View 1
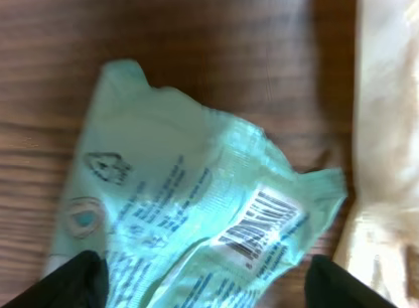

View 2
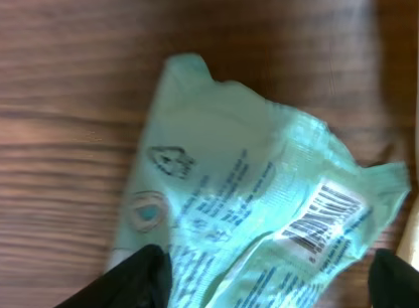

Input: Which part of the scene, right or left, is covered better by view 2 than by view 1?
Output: left
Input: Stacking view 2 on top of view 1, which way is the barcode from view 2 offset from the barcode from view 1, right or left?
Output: right
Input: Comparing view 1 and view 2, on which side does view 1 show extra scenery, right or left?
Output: right
